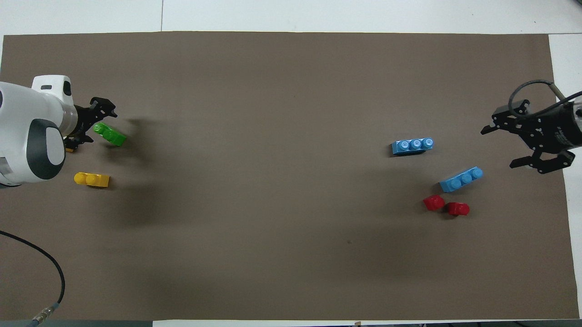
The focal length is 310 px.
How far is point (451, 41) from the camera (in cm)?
89.3
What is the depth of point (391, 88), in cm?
88.4
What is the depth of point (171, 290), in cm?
81.8
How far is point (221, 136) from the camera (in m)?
0.870
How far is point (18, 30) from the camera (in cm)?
91.6
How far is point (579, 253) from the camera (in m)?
0.827
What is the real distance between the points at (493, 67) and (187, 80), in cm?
87.0
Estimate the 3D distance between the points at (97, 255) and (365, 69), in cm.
88.8
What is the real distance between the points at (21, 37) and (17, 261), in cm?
64.0
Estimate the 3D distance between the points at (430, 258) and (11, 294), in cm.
110.6
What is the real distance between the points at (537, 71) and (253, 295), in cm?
100.8
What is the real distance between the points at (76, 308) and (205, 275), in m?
0.344
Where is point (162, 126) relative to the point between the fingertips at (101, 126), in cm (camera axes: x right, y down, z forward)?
13.7, -0.8, 5.3
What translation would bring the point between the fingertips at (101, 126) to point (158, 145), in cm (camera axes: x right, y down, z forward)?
13.4, 4.7, 3.7
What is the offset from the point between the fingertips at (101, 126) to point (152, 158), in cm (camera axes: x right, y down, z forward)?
11.8, 8.3, 3.6
